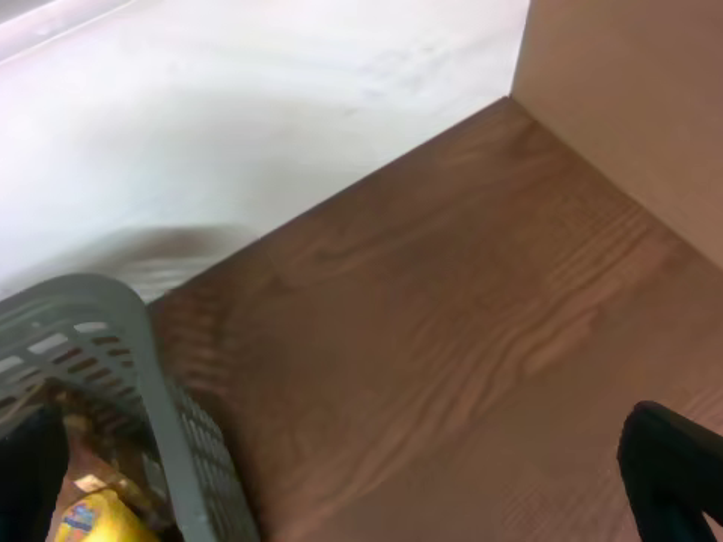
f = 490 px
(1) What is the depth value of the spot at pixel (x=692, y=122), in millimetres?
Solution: 523 millimetres
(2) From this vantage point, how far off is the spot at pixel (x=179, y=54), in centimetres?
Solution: 43.9 centimetres
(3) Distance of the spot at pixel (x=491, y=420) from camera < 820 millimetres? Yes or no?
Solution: yes
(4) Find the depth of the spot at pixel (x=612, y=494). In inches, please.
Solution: 19.4 inches
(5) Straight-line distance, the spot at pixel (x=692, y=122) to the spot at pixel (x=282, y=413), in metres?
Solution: 0.554 metres
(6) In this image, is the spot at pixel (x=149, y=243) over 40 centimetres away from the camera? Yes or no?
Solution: yes
